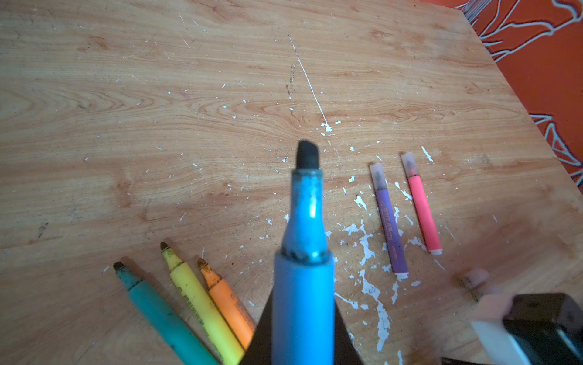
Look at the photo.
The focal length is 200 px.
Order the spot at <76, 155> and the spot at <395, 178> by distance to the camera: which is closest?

spot at <76, 155>

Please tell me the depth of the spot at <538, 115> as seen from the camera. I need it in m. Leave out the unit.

0.524

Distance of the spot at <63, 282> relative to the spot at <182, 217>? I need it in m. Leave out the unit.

0.091

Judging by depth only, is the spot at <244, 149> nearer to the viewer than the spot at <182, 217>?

no

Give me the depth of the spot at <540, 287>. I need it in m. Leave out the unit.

0.296

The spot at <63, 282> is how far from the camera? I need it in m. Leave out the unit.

0.161

